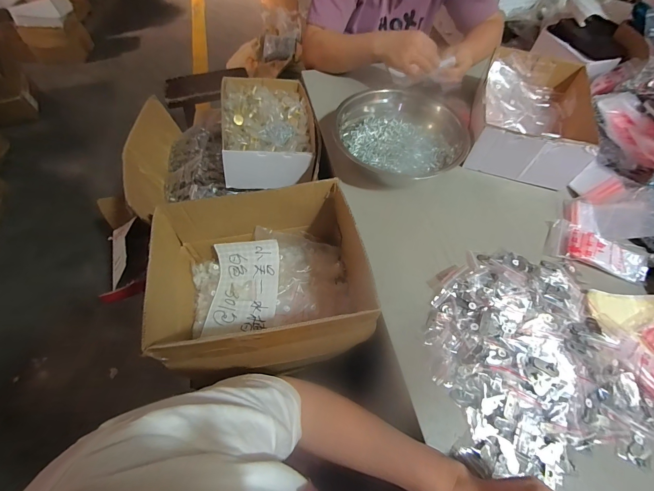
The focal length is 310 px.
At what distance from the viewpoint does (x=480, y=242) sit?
1.751 ft

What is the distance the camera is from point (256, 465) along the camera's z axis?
0.789 ft

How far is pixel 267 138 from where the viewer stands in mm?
667

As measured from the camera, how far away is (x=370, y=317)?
16.55 inches

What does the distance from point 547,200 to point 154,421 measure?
0.687 metres

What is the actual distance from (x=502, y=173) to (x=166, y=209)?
618mm

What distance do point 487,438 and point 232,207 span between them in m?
0.499

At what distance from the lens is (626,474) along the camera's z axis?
0.362 meters

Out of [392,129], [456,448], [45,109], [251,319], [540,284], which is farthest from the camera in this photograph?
[45,109]

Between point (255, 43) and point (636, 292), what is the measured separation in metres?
2.340

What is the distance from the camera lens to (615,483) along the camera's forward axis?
14.17 inches

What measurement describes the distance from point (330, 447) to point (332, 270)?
13.23 inches

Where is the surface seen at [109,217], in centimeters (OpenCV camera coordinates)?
(-68.6, -9.0, 96.6)

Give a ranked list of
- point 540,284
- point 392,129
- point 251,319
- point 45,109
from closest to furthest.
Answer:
point 540,284 → point 251,319 → point 392,129 → point 45,109

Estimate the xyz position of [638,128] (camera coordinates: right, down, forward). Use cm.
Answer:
(56.9, -21.4, 55.9)

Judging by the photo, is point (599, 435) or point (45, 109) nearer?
point (599, 435)

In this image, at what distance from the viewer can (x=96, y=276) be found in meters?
1.554

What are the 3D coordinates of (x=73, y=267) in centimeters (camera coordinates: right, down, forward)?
(-123.2, 10.7, 148.8)

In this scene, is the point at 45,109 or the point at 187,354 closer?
the point at 187,354

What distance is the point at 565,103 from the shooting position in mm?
653

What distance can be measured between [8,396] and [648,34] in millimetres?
2084

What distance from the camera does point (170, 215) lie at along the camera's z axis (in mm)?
503

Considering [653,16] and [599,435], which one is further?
[653,16]
